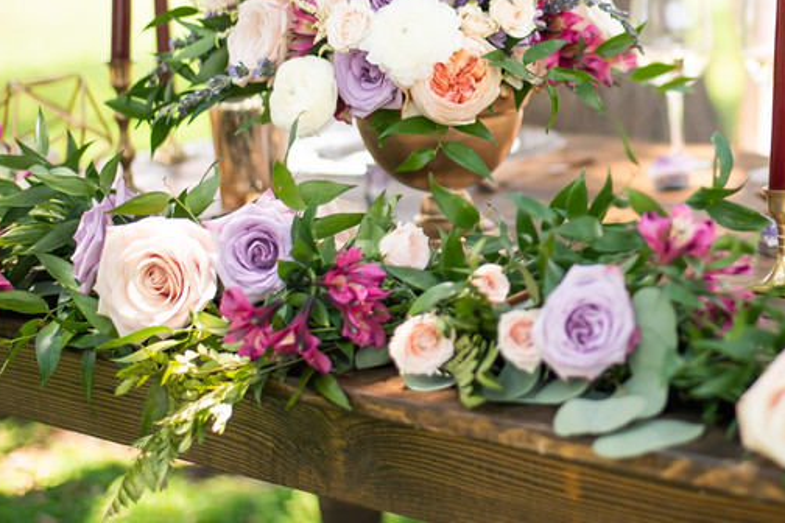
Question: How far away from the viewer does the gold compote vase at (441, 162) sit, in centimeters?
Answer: 138.5 cm

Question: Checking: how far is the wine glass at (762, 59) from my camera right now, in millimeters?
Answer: 1537 mm

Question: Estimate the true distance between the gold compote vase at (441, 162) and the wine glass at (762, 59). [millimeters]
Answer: 279 mm

